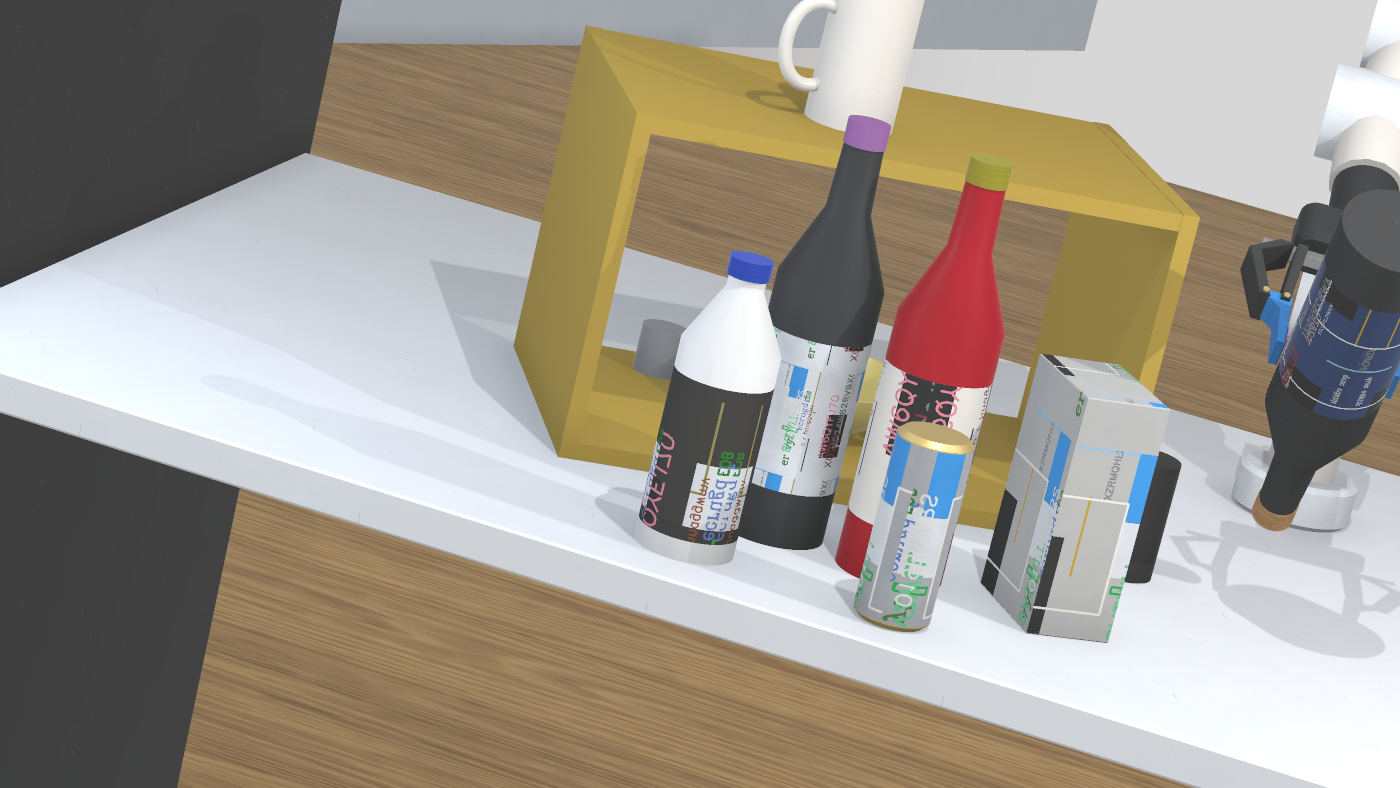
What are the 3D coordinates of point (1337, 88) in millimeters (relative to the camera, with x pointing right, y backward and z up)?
(462, -3223, 221)

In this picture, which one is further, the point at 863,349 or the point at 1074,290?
the point at 1074,290

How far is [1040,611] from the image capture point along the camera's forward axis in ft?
9.941

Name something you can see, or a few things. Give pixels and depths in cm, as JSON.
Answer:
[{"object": "box", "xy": [1074, 498], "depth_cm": 300.8}, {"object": "mug", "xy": [854, 58], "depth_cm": 319.0}]

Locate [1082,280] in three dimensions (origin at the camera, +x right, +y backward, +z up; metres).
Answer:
(0.293, -3.403, 0.087)

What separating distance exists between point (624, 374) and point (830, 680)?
146.9cm

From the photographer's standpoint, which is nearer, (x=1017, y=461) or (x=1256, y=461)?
(x=1017, y=461)

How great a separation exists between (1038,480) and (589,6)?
183.35 inches

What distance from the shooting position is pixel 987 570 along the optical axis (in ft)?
10.199

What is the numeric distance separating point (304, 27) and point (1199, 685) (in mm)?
1124

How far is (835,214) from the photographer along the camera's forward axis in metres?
3.048

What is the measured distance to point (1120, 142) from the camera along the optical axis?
338.9cm

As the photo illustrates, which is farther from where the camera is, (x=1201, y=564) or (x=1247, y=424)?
(x=1247, y=424)

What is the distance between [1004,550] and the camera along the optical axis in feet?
10.122

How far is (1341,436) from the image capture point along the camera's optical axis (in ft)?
10.044

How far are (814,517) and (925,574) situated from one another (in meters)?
0.153

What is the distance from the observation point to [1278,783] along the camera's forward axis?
2.885 m

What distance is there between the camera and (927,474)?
9.645ft
